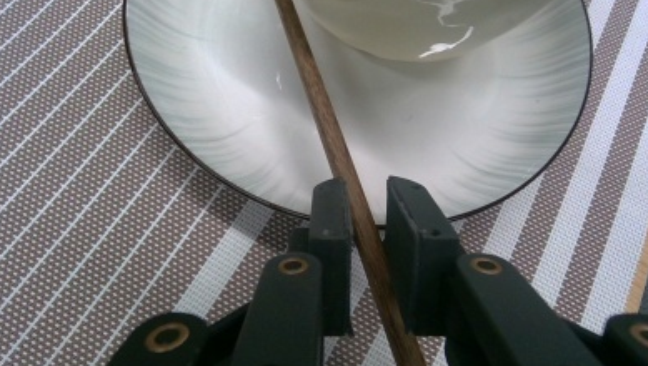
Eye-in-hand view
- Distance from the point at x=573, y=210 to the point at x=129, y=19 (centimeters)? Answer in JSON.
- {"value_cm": 19.0}
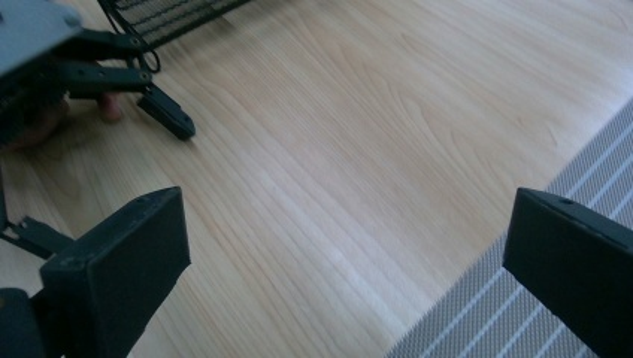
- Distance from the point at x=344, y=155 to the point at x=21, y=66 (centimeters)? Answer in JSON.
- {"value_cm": 18.6}
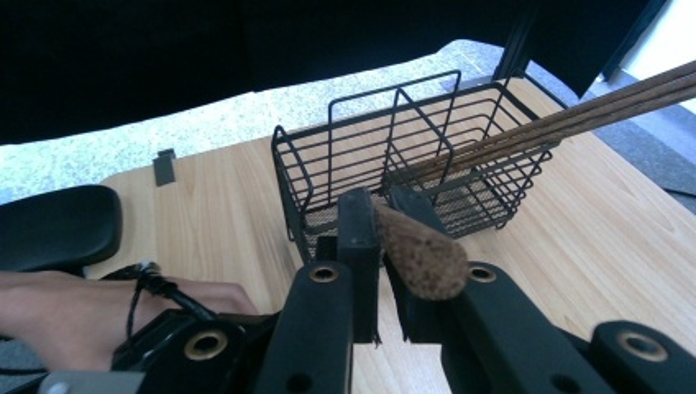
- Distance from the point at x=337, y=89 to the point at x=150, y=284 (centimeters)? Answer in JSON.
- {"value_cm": 146.6}
